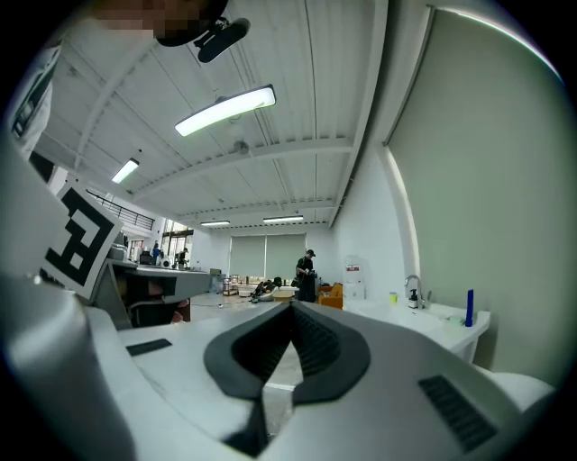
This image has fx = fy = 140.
The image puts the surface at (415, 229) at a depth of 1.02 m.
Measured from the camera, the surface at (217, 201) is 3.41 m away.
Measured in 3D, the distance from the surface at (217, 201) to the surface at (359, 126) is 3.58 m.
Between the surface at (415, 229) and the surface at (275, 158), the distance is 2.18 m.
The actual distance between the surface at (369, 223) and the surface at (277, 143) is close to 1.80 m.
Of the surface at (275, 158) and the surface at (359, 126), the one nearer the lens is the surface at (359, 126).
